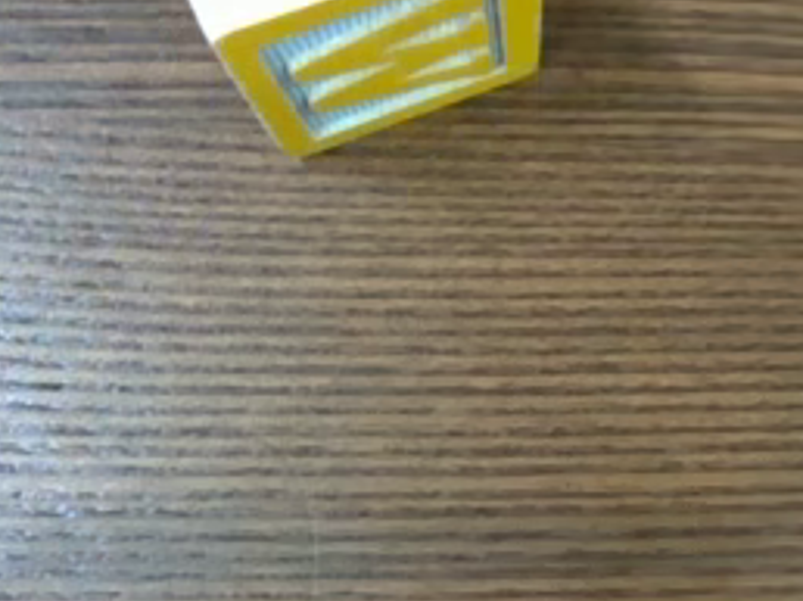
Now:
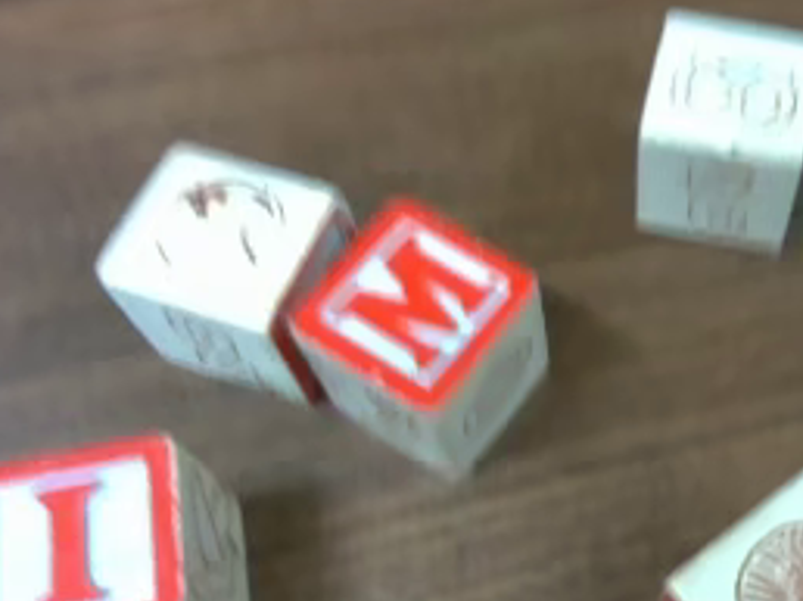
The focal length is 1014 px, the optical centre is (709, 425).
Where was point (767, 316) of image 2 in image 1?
out of view
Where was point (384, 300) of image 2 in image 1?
out of view
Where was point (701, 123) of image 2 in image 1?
out of view
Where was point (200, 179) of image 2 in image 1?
out of view
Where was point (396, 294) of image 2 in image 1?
out of view
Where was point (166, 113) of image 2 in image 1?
out of view
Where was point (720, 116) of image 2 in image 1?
out of view
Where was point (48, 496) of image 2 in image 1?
out of view
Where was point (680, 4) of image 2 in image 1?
out of view
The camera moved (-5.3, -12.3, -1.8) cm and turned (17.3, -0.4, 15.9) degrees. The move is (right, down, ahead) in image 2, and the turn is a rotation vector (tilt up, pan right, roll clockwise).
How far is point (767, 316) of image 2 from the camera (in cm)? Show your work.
In image 1: out of view, so can't triangulate
Depth by eye ≈ 20.2 cm
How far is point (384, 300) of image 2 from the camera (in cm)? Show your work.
In image 1: out of view, so can't triangulate
Depth by eye ≈ 16.3 cm
